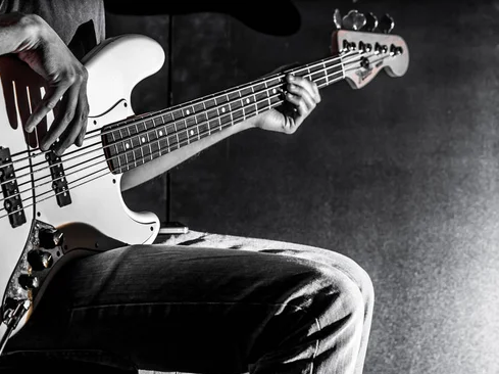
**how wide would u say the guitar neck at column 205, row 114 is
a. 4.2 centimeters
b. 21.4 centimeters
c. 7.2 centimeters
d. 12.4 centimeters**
c

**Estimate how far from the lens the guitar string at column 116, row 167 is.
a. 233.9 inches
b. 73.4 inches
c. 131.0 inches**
b

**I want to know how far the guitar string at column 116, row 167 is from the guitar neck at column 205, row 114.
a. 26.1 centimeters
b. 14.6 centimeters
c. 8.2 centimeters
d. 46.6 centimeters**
a

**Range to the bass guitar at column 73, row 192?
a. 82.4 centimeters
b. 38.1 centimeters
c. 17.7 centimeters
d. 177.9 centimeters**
d

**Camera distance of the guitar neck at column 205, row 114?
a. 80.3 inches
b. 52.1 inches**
a

